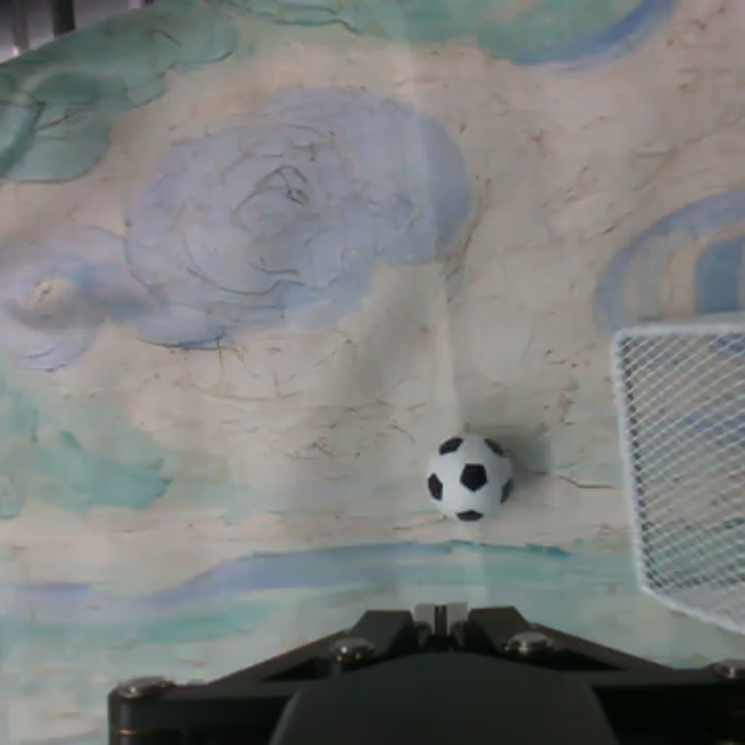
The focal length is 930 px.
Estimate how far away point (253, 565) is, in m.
0.40
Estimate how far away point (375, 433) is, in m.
0.39
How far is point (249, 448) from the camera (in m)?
0.40
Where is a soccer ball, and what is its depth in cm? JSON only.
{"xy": [472, 485], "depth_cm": 35.7}
